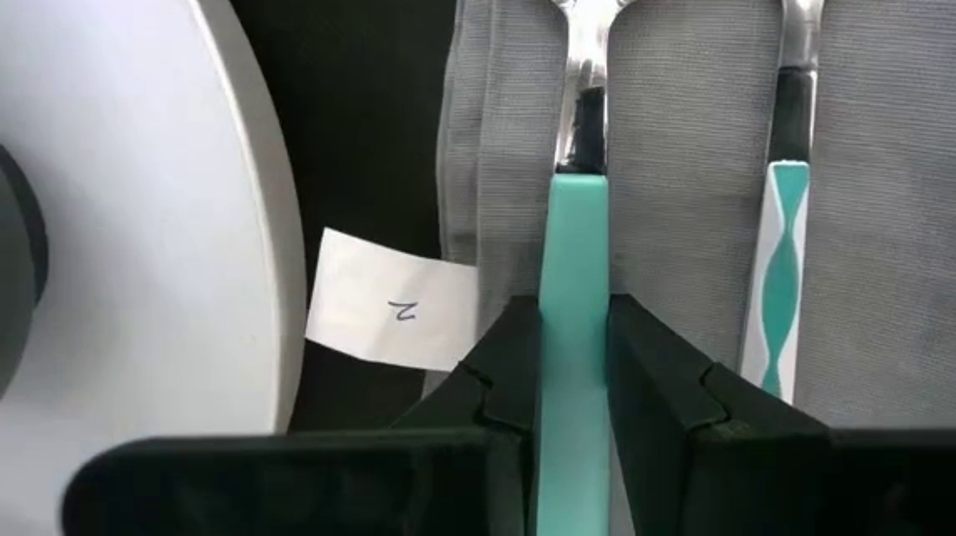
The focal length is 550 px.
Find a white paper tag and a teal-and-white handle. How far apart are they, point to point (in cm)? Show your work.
White paper tag: at (393, 318), depth ≈ 11.5 cm
Teal-and-white handle: at (783, 252), depth ≈ 9.8 cm
Gap in the image plane ≈ 7.6 cm
Depth gap = 11.5 − 9.8 = 1.7 cm
Straight-line distance = √(gap in the image plane² + depth gap²) = √(7.6² + 1.7²) = 7.8 cm
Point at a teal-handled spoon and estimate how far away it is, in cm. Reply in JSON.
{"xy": [575, 2], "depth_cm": 9.9}
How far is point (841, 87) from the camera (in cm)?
9.5
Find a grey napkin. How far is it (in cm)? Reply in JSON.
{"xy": [936, 186], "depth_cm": 9.4}
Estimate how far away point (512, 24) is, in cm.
10.8
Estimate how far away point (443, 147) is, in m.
0.12
